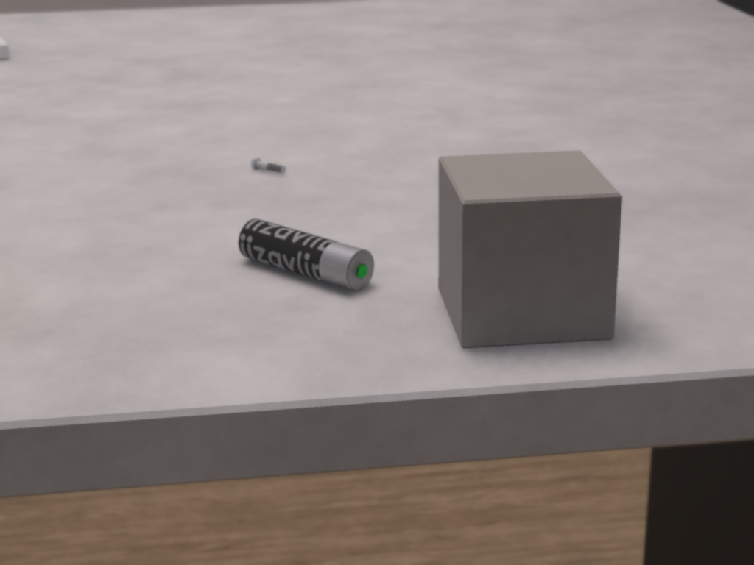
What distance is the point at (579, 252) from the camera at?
475 mm
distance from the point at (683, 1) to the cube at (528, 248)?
792 mm
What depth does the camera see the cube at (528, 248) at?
472 mm
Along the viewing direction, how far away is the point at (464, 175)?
492 mm
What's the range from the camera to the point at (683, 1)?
1188 mm
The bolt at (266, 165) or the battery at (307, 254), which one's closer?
the battery
